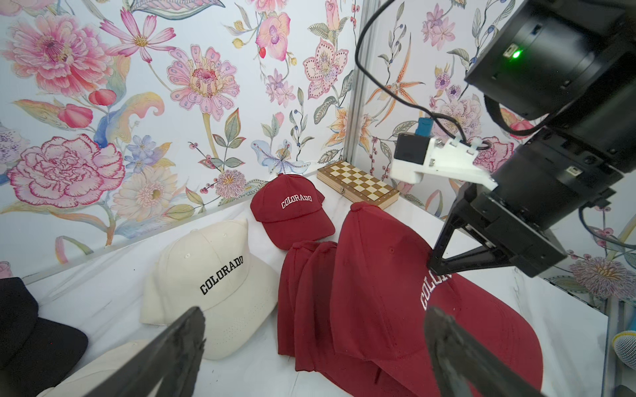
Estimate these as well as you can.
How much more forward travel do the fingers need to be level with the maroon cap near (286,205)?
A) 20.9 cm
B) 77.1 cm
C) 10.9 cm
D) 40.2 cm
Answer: D)
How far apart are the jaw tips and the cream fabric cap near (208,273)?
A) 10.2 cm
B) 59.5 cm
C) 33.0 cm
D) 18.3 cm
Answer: C)
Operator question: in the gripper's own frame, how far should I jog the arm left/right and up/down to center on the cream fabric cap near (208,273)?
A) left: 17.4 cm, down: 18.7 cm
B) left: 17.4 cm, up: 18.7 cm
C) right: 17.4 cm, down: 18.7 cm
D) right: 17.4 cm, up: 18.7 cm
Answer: A)
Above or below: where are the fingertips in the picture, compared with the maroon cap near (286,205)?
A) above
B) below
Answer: B)
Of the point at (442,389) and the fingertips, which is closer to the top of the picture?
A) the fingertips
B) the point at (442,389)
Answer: A)
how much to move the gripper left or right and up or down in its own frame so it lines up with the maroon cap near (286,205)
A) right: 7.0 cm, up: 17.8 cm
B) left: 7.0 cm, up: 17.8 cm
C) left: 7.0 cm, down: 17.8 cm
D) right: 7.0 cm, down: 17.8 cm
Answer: C)
